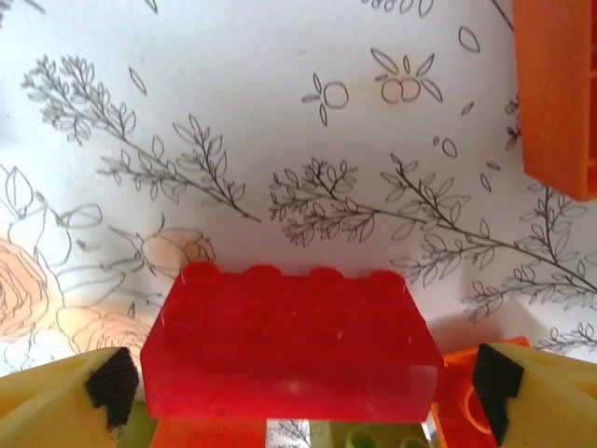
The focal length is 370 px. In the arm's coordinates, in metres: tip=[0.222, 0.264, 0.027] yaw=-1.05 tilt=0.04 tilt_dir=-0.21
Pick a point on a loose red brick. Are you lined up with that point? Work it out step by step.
Loose red brick: at (289, 327)
Where the gripper would land: (305, 362)
Offset right in the picture ≈ -0.004 m
Offset up in the picture ≈ 0.017 m
Picture right, in the arm's axes = (cos(yaw), sin(yaw)) = (cos(-1.05), sin(-1.05)) = (0.498, -0.867)
Picture up, in the arm's axes = (-sin(yaw), cos(yaw)) = (0.867, 0.498)
Move = offset right × picture right + offset up × picture up = -0.004 × (0.498, -0.867) + 0.017 × (0.867, 0.498) = (0.013, 0.012) m
New position = tip + move = (0.222, 0.264) + (0.013, 0.012) = (0.235, 0.276) m
Length of the move = √(0.013² + 0.012²) = 0.018 m
Lined up (within 0.02 m)? 0.018 < 0.02, so yes
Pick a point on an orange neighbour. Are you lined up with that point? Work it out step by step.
Orange neighbour: at (454, 400)
Where the gripper would land: (305, 362)
Offset right in the picture ≈ 0.042 m
Offset up in the picture ≈ -0.017 m
Picture right, in the arm's axes = (cos(yaw), sin(yaw)) = (cos(-1.05), sin(-1.05)) = (0.498, -0.867)
Picture up, in the arm's axes = (-sin(yaw), cos(yaw)) = (0.867, 0.498)
Move = offset right × picture right + offset up × picture up = 0.042 × (0.498, -0.867) + (-0.017) × (0.867, 0.498) = (0.006, -0.045) m
New position = tip + move = (0.222, 0.264) + (0.006, -0.045) = (0.228, 0.219) m
Length of the move = √(0.006² + (-0.045)²) = 0.045 m
Lined up (within 0.02 m)? 0.045 ≥ 0.02, so no
